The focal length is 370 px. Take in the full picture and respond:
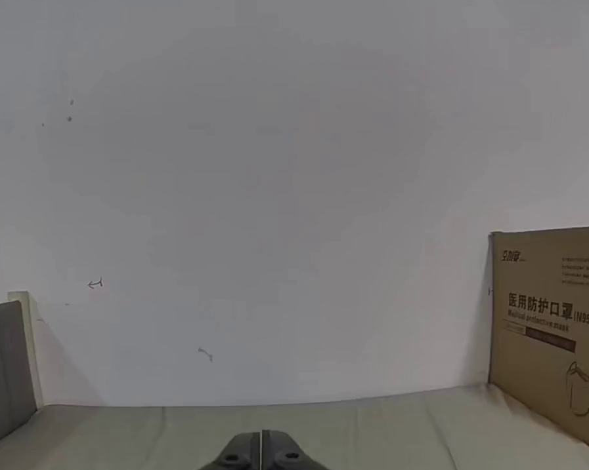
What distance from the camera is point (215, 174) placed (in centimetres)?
108.3

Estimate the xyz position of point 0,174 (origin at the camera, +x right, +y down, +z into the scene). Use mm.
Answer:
(-997, -245, 1014)

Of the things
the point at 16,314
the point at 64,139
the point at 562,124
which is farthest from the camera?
the point at 562,124

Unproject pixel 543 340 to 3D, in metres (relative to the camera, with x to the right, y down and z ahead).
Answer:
(0.689, 0.263, 0.856)

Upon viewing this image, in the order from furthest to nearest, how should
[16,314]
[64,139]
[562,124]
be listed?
1. [562,124]
2. [64,139]
3. [16,314]

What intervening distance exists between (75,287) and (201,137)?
610 mm

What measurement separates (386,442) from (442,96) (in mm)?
1068

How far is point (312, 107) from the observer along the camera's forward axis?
3.676 feet

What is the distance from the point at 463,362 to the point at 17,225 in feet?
5.105

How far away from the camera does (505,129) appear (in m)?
1.176

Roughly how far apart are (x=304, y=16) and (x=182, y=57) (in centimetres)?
42.6

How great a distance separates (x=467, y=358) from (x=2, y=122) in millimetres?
1808

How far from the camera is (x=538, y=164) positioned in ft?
3.878

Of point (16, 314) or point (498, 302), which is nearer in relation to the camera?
point (16, 314)

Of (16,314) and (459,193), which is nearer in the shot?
(16,314)

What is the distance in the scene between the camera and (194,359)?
1.044 meters

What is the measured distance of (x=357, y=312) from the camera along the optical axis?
1.097m

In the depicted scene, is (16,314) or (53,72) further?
(53,72)

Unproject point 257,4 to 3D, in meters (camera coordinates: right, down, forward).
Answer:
(-0.108, -0.792, 1.126)

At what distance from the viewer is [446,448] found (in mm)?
705

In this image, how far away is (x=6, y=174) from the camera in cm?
101.6

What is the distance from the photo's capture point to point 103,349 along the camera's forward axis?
1019 millimetres

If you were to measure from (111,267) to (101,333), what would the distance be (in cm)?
21.1
